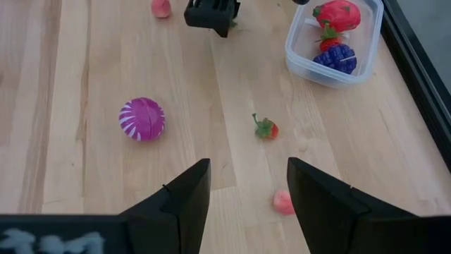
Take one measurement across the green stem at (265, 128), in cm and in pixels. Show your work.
Physical size ≈ 2.8 cm
Opposite edges: (265, 118), (265, 138)
Apparent size = 138 − 118 = 20 px
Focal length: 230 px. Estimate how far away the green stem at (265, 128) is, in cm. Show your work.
Distance from the camera = focal length × physical size ÷ apparent size = 230 × 2.8 ÷ 20 = 32.2 cm
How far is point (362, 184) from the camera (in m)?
0.301
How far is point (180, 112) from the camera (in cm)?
32.1
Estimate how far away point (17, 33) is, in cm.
35.0
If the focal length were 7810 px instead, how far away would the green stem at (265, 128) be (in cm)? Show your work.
Distance from the camera = focal length × physical size ÷ apparent size = 7810 × 2.8 ÷ 20 = 1093.4 cm
